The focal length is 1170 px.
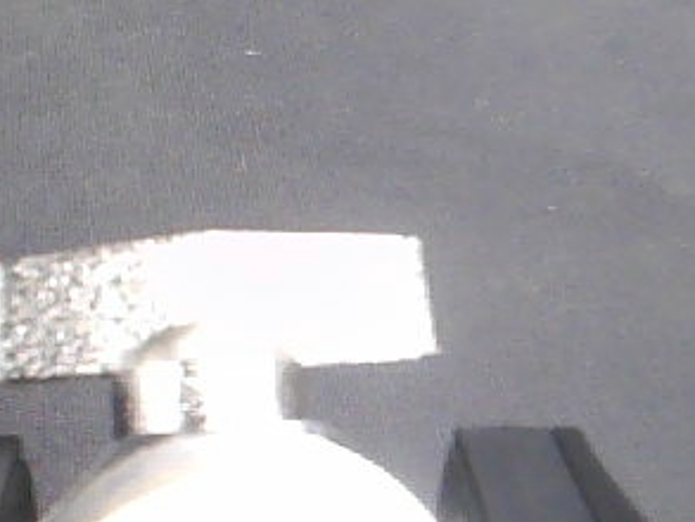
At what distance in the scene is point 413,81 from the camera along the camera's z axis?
63.0 cm

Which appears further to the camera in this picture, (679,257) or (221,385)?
(679,257)

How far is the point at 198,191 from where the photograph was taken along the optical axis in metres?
0.572

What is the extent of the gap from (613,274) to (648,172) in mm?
70

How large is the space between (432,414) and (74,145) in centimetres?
22.2

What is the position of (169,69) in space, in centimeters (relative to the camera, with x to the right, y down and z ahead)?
(-9.5, -10.2, 61.7)

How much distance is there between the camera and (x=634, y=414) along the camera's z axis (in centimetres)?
52.5

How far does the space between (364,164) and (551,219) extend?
94 mm

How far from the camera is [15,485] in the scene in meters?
0.105

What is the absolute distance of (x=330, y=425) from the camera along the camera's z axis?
0.503m

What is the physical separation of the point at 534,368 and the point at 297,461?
0.440 meters

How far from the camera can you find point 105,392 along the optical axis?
0.425 m

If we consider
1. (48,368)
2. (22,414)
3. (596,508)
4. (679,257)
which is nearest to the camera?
(596,508)

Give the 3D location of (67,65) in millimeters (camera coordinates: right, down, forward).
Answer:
(-150, -105, 612)

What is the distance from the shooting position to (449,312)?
1.792ft

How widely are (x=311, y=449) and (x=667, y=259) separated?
49.7cm

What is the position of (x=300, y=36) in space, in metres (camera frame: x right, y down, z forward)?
(-0.026, -0.124, 0.641)

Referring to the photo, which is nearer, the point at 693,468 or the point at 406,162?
the point at 693,468

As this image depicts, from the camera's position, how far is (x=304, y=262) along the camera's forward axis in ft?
0.456

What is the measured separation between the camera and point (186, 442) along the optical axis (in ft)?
0.349

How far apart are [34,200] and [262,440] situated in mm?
479

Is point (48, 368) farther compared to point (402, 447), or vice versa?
point (402, 447)

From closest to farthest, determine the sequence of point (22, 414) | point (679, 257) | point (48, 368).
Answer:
1. point (48, 368)
2. point (22, 414)
3. point (679, 257)
